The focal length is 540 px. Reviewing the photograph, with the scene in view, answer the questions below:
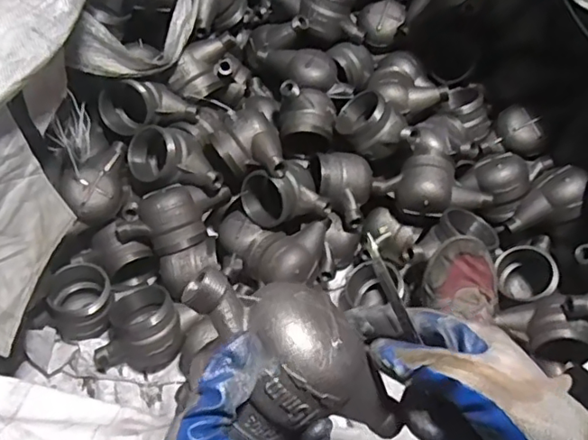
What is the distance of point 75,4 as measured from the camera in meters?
0.528

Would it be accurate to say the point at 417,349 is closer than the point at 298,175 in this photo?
Yes

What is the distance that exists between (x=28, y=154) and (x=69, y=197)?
139 mm

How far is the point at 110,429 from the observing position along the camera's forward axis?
539mm

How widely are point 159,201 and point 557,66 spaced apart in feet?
1.931

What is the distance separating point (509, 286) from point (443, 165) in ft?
0.687

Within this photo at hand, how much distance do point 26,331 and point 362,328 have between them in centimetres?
51.5

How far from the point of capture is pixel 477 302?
64.2 cm

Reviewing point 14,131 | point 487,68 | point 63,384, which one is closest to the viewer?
point 14,131

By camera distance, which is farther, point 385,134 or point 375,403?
point 385,134

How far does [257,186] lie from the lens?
772mm

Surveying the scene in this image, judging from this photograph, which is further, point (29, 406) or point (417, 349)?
point (29, 406)

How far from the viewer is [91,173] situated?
715 mm

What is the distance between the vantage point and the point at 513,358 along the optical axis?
30.1 centimetres

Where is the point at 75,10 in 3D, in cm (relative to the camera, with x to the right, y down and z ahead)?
(-21.2, -20.4, 52.8)

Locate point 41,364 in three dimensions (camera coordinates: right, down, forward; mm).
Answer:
(-323, 185, 697)

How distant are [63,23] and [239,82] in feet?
1.240

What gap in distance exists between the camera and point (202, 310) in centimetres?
29.6

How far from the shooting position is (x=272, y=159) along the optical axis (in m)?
0.694

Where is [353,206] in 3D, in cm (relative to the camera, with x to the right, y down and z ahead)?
(8.1, -1.9, 74.4)

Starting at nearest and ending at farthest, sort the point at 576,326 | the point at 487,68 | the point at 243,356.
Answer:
1. the point at 243,356
2. the point at 576,326
3. the point at 487,68

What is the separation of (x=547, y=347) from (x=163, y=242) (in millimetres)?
500

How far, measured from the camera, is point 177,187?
2.395ft
